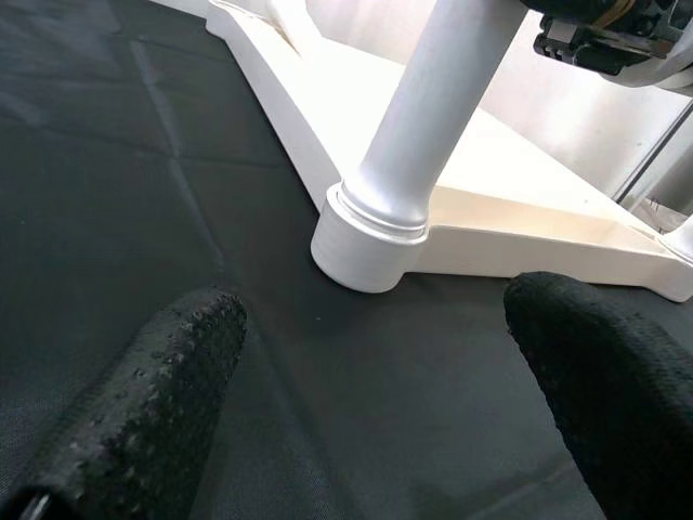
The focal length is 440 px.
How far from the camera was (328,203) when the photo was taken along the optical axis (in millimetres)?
229

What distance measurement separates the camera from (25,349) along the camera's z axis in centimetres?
14.2

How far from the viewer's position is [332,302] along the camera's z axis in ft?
0.739

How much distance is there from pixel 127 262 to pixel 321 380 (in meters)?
0.098

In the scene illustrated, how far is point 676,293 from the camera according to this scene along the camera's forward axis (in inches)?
16.53

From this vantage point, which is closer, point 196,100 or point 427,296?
point 427,296

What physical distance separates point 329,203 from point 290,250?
0.126ft

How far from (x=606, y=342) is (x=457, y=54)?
0.490 ft

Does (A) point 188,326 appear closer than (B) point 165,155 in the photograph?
Yes

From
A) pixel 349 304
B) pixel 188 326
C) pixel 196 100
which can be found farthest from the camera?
pixel 196 100

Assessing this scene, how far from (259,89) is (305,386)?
334mm

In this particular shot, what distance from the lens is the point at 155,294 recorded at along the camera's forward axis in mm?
182

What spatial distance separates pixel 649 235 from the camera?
0.439 m

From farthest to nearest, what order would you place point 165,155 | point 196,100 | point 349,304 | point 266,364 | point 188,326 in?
point 196,100 > point 165,155 > point 349,304 > point 266,364 > point 188,326

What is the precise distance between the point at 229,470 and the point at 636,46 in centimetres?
23.3

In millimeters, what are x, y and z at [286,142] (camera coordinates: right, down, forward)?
(-52, -92, 348)

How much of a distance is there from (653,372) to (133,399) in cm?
7.2

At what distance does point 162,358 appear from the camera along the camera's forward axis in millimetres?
65

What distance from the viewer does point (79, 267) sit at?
177mm

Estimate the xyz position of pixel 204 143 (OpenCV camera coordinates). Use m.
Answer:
(-0.104, -0.082, 0.311)

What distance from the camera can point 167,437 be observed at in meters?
0.061

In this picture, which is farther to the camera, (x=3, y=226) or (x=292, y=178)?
(x=292, y=178)

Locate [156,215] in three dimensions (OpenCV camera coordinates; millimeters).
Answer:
(-100, -23, 225)
